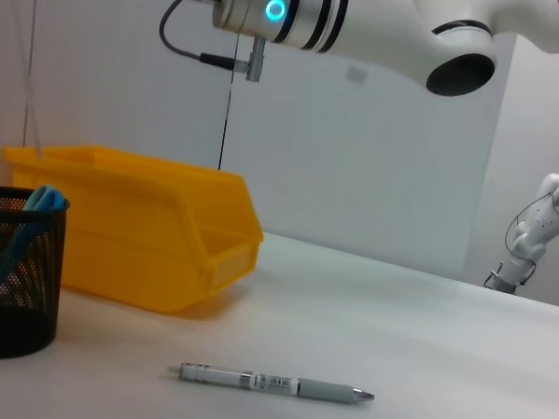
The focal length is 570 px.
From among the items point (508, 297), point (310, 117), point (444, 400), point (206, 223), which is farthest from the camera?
point (310, 117)

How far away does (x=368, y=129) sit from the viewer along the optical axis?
2.776 ft

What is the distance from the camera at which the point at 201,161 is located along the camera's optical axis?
0.889 m

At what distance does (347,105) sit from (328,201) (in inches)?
5.76

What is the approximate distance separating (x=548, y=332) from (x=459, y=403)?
26.4 cm

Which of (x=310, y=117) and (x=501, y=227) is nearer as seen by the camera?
(x=310, y=117)

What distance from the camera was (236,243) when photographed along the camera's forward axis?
600mm

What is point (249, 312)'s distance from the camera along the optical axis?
0.554 meters

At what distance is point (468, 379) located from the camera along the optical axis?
488 millimetres

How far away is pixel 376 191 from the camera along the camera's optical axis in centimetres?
85.4

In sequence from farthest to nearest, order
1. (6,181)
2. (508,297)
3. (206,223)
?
(508,297), (206,223), (6,181)

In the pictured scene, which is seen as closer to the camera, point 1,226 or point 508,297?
point 1,226

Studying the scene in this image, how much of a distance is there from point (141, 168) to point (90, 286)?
156 millimetres

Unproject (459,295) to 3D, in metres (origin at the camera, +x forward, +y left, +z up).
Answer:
(0.737, -0.231, -0.110)

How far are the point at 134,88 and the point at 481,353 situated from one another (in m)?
0.493

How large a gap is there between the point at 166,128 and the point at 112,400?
48.5cm

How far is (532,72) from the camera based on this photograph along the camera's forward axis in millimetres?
2357

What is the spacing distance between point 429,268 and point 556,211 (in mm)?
1188

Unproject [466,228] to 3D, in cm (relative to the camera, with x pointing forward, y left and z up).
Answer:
(82.3, -26.6, -2.7)

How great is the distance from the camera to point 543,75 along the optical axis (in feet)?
7.687

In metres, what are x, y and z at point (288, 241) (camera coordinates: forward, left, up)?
(0.881, -0.014, -0.049)

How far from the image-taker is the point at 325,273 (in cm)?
73.6

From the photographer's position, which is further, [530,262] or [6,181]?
[530,262]
